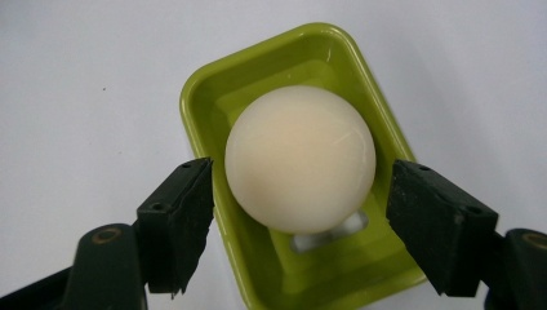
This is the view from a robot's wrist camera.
Q: Depth to the point at (443,85), please.
A: around 162 mm
Q: Depth to the point at (160,144), please.
A: around 173 mm
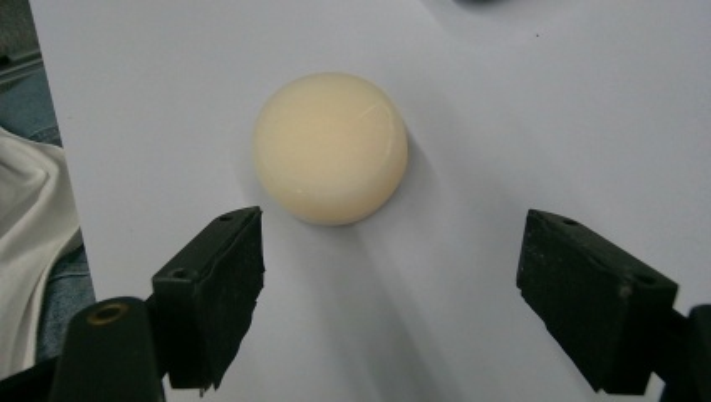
Q: Depth to the point at (321,379), please.
A: around 145 mm
Q: Depth to the point at (522,119), please.
A: around 182 mm
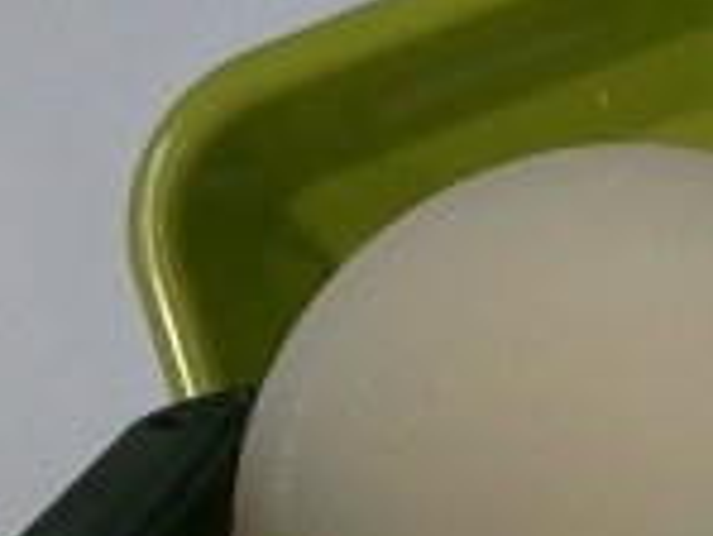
Q: Depth to the point at (418,136), please.
A: around 134 mm
Q: Depth to the point at (356,394), please.
A: around 75 mm
